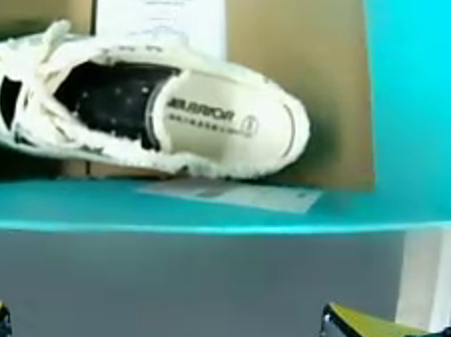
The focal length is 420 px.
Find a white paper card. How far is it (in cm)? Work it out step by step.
Pixel: (160, 0)
Opposite edges: (96, 8), (224, 8)
Span in pixels = 224 − 96 = 128 px
Real span ≈ 11.0 cm
Distance from the camera = focal length × real span ÷ span in pixels = 420 × 11.0 ÷ 128 = 36.1 cm
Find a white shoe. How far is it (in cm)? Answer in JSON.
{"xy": [160, 106], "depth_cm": 25.6}
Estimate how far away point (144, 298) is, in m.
0.349
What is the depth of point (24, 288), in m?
0.349
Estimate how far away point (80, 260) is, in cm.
34.9
